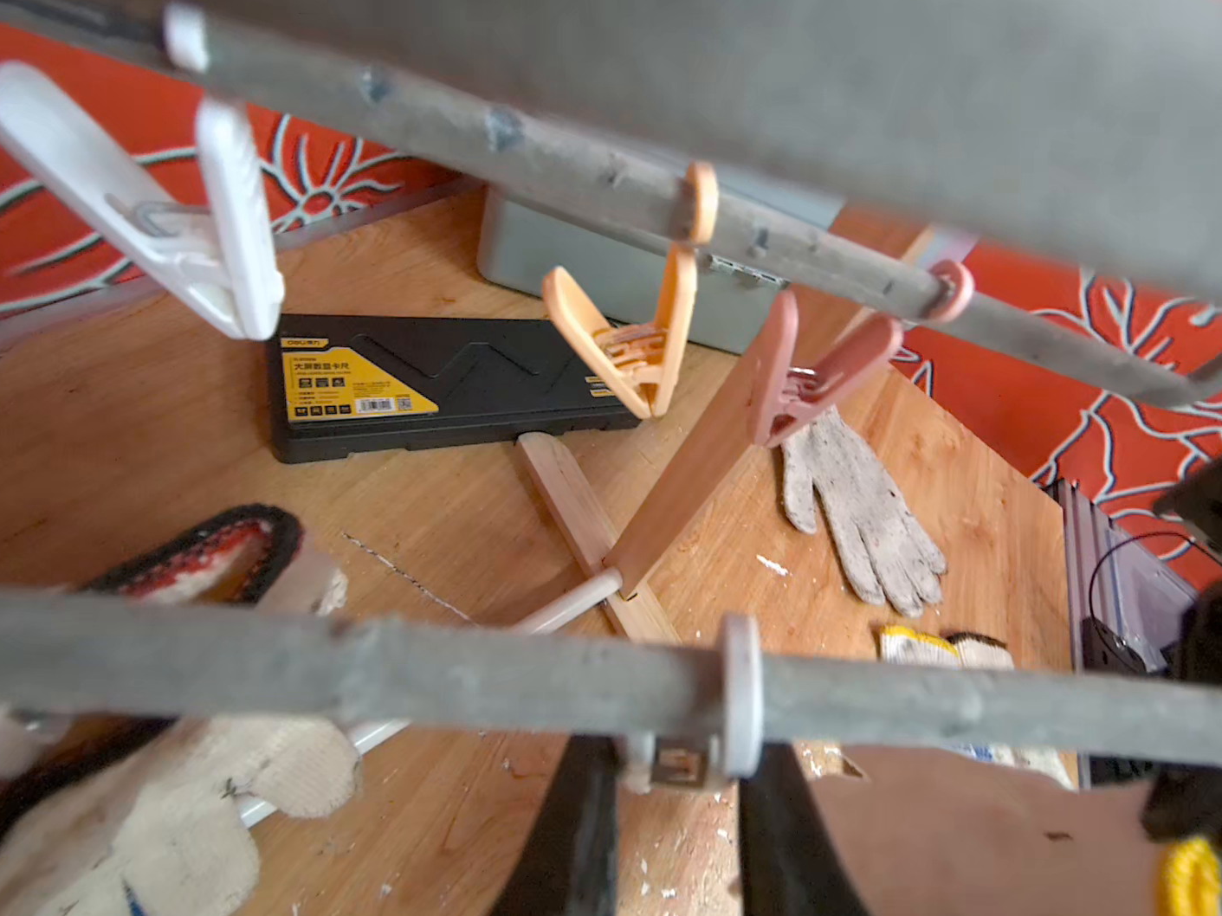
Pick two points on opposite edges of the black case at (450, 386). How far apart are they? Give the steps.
Physical size ≈ 8.9 cm
Endpoints: (443, 317), (457, 445)
Size in the image = sqrt((457 - 443)^2 + (445 - 317)^2) = 129 px
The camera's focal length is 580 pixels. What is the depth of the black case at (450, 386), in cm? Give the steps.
Depth = focal length * physical size / size in the image = 580 * 8.9 / 129 = 40.0 cm
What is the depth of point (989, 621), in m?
0.529
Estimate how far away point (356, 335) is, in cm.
37.1
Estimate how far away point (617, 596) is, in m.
0.365
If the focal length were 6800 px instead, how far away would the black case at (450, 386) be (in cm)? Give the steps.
Depth = focal length * physical size / size in the image = 6800 * 8.9 / 129 = 469.1 cm
